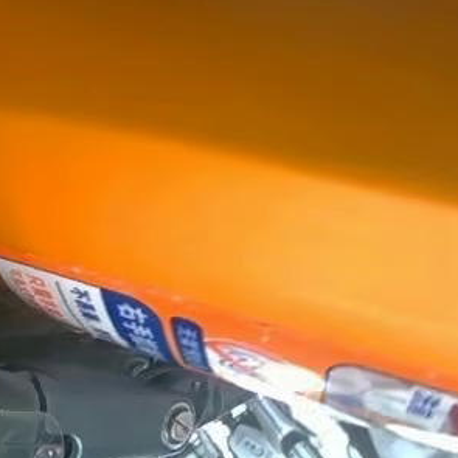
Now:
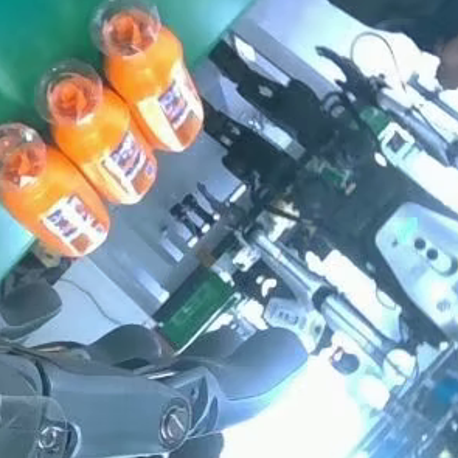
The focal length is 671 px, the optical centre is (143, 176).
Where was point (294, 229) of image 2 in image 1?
hidden
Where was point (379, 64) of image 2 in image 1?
hidden
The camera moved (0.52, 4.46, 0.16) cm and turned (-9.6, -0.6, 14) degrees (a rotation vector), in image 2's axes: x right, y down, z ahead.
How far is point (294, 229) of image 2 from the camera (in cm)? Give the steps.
In image 1: hidden, so can't triangulate
Depth ≈ 140.8 cm
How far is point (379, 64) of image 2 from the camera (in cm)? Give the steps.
In image 1: hidden, so can't triangulate
Depth ≈ 133.4 cm
